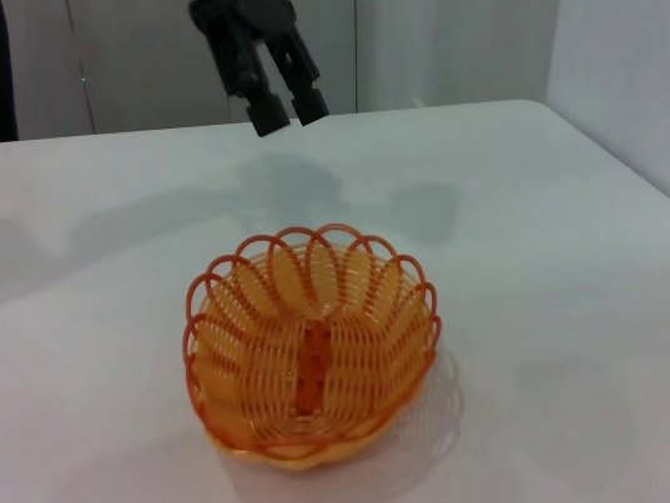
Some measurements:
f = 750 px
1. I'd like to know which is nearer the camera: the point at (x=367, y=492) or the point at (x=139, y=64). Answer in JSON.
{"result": "point at (x=367, y=492)"}
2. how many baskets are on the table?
one
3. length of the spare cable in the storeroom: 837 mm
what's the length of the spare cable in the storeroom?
837 mm
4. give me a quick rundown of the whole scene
An orange woven basket with a looped, darker orange rim sits empty on a white surface. Black gripper fingers hang in the air above and behind it, casting soft shadows. Grey panels stand behind the surface and there's a pale wall on the right.
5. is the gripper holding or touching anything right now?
no, nothing
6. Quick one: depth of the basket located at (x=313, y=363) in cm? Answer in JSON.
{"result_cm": 45.0}
